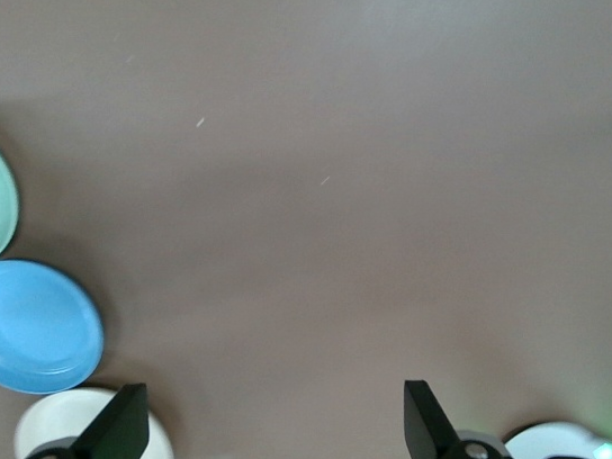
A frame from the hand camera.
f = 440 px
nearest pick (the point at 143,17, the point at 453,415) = the point at 143,17
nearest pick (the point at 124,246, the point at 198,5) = the point at 198,5
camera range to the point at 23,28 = 47 centimetres
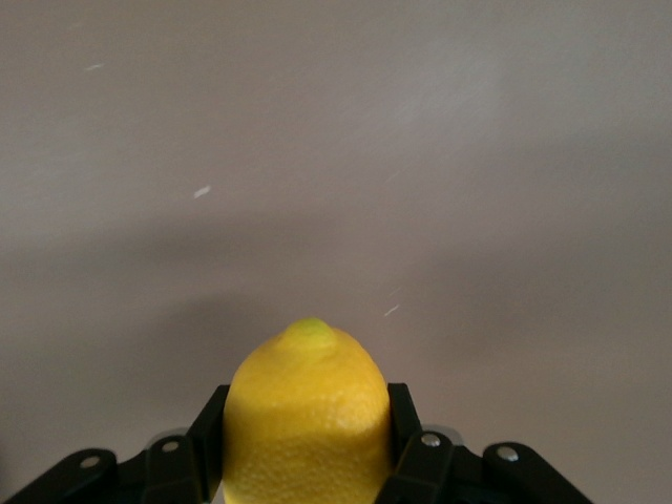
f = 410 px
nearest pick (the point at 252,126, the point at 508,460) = the point at 508,460
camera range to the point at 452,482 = 10 centimetres
